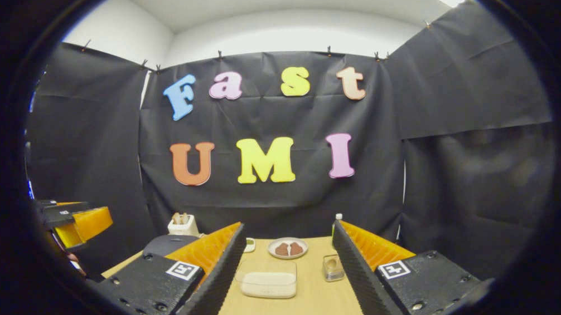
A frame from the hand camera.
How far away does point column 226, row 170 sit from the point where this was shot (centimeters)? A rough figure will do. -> about 110 centimetres
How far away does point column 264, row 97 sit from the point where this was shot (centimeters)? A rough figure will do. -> about 112 centimetres
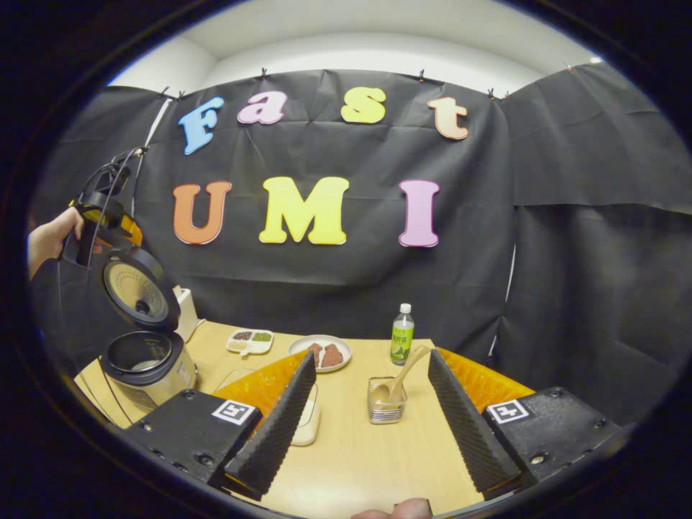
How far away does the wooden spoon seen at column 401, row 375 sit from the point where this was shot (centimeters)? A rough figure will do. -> about 42 centimetres
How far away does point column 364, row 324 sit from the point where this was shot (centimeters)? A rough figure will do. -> about 94 centimetres
